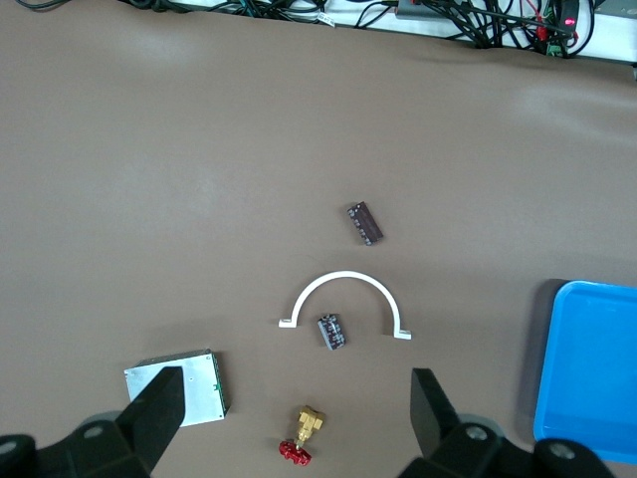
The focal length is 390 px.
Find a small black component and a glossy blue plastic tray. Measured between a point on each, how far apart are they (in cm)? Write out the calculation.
Small black component: pixel (359, 213), depth ≈ 57.1 cm
Glossy blue plastic tray: pixel (587, 400), depth ≈ 60.3 cm
Difference in the image plane ≈ 46.6 cm
Depth difference = 60.3 − 57.1 = 3.2 cm
Straight-line distance = √(difference in the image plane² + depth difference²) = √(46.6² + 3.2²) = 46.7 cm
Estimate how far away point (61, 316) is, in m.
0.59
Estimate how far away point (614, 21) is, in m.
0.60
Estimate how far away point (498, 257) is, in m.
0.60
